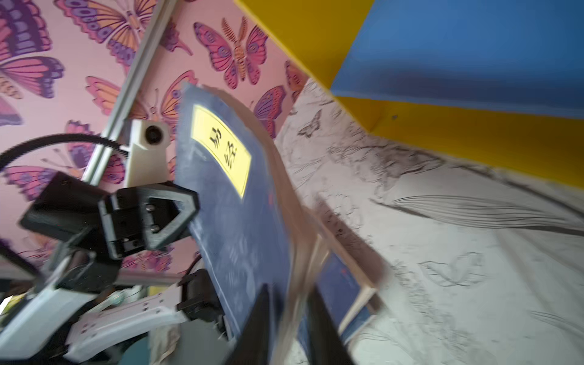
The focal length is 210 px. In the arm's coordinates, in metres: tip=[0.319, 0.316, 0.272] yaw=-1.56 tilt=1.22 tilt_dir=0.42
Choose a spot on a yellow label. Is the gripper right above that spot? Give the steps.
Yellow label: pixel (211, 133)
Spot straight below the gripper: (284, 295)
Gap right in the image ≈ -0.046 m
Gap up in the image ≈ 0.105 m
Image right, in the arm's axes = (cos(yaw), sin(yaw)) = (cos(-1.56), sin(-1.56)) = (0.011, -1.000)
Image up, in the arm's axes = (-sin(yaw), cos(yaw)) = (1.000, 0.011)
Move = gap right * image right + gap up * image up = -0.046 * (0.011, -1.000) + 0.105 * (1.000, 0.011) = (0.104, 0.047) m
New position = tip + move = (0.319, 0.316) + (0.104, 0.047) = (0.423, 0.363) m
Distance to move = sqrt(0.104^2 + 0.047^2) = 0.114 m
Lined up (within 0.02 m)? 0.114 >= 0.02, so no
